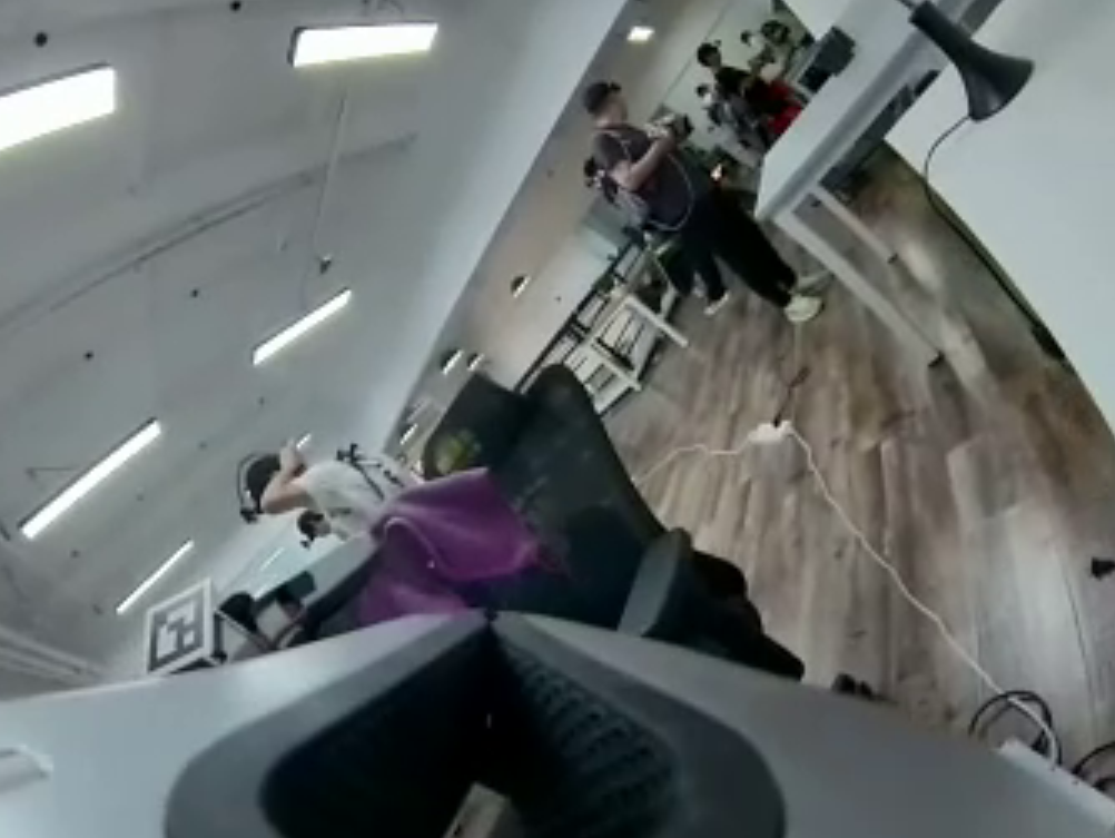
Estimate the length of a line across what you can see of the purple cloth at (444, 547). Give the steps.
Actual span ≈ 11.2 cm
Edges: (373, 571), (522, 521)
Span in pixels = √((522 - 373)² + (571 - 521)²) = 157 px
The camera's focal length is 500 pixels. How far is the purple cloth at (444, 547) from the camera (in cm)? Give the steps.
Depth = focal length · actual span / span in pixels = 500 · 11.2 / 157 = 35.7 cm
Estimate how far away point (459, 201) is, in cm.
458.0
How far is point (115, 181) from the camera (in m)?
2.330
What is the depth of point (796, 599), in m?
1.200
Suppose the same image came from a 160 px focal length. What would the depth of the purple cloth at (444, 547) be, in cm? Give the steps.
Depth = focal length · actual span / span in pixels = 160 · 11.2 / 157 = 11.4 cm
